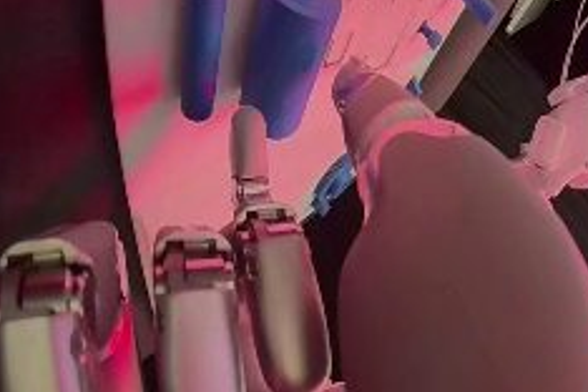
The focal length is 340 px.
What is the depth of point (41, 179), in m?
0.103
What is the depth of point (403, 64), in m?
0.313
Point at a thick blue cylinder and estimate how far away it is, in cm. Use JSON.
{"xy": [287, 43], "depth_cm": 12.3}
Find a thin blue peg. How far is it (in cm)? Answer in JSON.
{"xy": [202, 41], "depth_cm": 10.6}
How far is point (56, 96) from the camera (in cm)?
9.0
